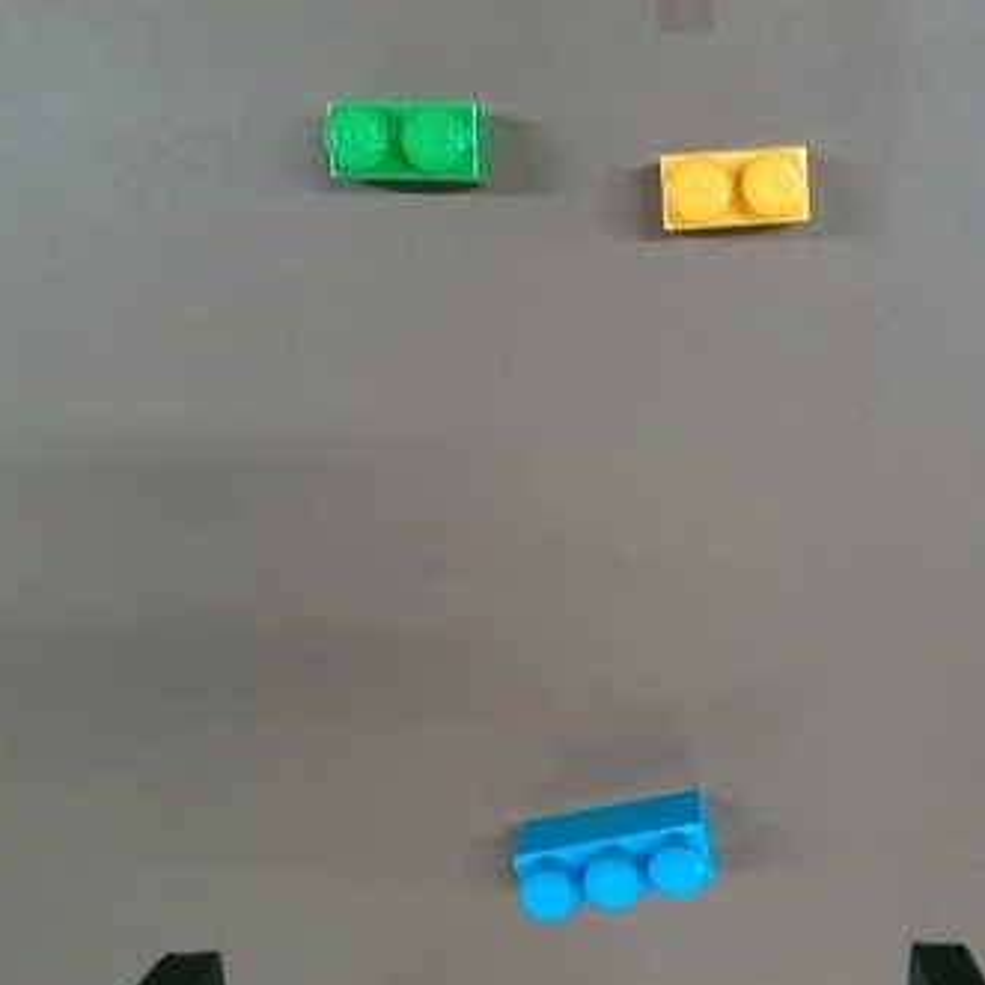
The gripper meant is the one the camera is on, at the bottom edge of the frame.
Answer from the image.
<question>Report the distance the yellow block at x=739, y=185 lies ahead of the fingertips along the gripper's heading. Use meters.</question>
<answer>0.338 meters.</answer>
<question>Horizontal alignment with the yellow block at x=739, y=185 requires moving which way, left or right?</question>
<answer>Right.</answer>
